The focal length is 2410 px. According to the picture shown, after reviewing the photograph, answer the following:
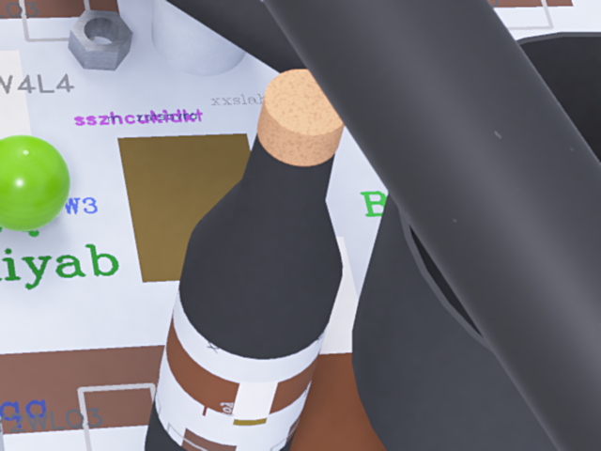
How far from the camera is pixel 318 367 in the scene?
1057 mm

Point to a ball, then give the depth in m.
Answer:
(31,182), 1.044 m

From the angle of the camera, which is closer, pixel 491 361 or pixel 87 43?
pixel 491 361

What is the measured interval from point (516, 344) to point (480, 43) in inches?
2.80

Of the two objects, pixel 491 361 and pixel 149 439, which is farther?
pixel 149 439

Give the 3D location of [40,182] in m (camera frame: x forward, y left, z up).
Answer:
(1.045, 0.113, 0.019)

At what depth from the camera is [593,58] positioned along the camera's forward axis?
3.472ft

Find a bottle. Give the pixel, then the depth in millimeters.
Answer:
(255,288), 887 millimeters

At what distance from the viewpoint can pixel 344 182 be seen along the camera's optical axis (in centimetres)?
112.3

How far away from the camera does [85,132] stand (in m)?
1.11

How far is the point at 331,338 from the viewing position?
1.07 metres

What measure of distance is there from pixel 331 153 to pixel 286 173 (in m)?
0.02

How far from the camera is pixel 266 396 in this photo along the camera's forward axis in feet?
3.07

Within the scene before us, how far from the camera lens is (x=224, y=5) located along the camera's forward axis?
1.00 m

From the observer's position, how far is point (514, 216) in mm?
547

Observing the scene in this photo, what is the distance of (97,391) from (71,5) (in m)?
0.22

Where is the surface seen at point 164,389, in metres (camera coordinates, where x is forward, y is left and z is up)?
(0.965, 0.054, -0.066)

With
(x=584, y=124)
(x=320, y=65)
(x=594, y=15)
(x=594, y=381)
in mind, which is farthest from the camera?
(x=594, y=15)
